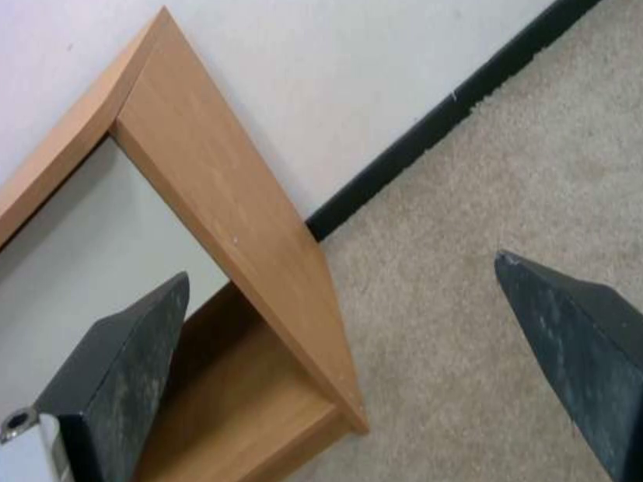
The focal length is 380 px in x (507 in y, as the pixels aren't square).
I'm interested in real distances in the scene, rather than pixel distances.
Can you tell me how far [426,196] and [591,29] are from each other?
0.40 m

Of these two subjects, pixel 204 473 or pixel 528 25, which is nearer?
pixel 204 473

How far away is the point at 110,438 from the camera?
8.0cm

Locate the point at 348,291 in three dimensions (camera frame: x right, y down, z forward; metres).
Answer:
(0.051, 0.072, 0.725)

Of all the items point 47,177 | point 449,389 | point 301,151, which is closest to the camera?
point 47,177

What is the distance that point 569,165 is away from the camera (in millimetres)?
609

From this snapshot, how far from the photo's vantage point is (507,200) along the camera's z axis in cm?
64.0

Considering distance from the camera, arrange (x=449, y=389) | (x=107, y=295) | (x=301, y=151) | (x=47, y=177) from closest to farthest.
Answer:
(x=47, y=177)
(x=107, y=295)
(x=449, y=389)
(x=301, y=151)

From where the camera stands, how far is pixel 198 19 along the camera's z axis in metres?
0.62

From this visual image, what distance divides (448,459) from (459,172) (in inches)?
16.05

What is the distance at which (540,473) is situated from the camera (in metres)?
0.42

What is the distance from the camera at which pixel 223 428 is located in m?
0.60

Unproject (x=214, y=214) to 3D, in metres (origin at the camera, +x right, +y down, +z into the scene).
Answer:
(-0.113, -0.021, 0.400)

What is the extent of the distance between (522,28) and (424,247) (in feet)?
1.39

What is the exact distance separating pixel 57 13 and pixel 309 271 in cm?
49.2

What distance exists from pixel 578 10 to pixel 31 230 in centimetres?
96.7

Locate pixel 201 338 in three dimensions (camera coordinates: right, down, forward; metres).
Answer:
(-0.242, 0.147, 0.759)

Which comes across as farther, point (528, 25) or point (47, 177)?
point (528, 25)

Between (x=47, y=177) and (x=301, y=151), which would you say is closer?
(x=47, y=177)

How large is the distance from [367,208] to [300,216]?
0.480 ft

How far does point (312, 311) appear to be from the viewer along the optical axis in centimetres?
55.3

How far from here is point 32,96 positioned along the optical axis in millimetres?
602

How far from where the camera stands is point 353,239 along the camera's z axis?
31.22 inches
